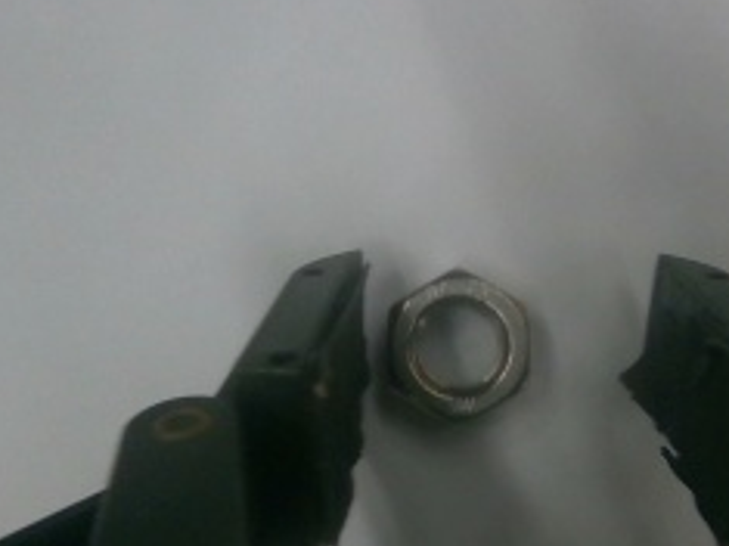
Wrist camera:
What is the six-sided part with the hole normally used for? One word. Fastening
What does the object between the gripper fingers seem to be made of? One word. Metal
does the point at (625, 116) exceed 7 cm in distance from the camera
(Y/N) Y
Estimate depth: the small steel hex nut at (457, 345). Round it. around 11 cm
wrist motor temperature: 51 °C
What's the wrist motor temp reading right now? 51 °C
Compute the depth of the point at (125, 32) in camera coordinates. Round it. around 13 cm
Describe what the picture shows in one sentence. A metal hex nut lies on a plain pale surface between two dark gripper fingers.
